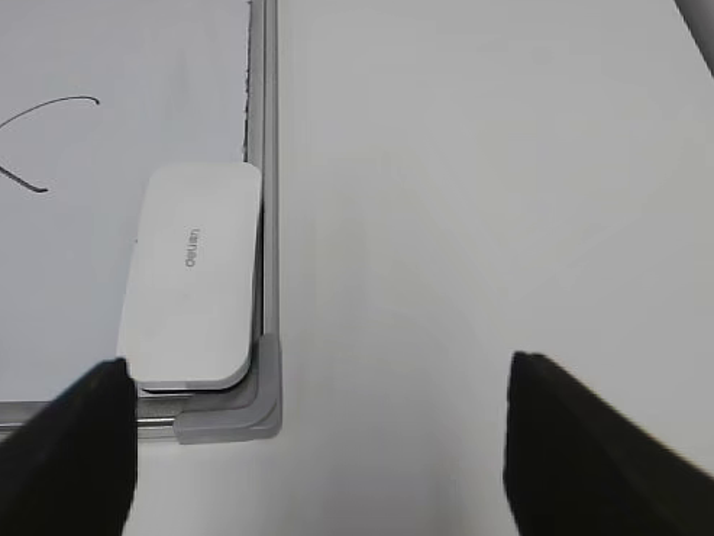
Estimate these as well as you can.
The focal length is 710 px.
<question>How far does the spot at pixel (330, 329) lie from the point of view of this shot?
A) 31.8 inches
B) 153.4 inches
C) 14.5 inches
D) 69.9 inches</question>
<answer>C)</answer>
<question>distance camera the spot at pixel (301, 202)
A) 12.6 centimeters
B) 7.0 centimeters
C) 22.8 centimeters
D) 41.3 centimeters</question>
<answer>D)</answer>
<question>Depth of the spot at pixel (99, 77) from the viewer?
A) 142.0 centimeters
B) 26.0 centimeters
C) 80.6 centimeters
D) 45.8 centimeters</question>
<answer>D)</answer>
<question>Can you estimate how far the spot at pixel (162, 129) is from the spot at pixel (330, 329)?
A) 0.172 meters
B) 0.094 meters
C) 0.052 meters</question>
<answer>A)</answer>
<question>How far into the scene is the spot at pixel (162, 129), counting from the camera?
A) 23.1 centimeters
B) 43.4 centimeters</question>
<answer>B)</answer>
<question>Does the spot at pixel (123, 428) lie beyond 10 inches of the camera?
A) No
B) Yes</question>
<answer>A)</answer>
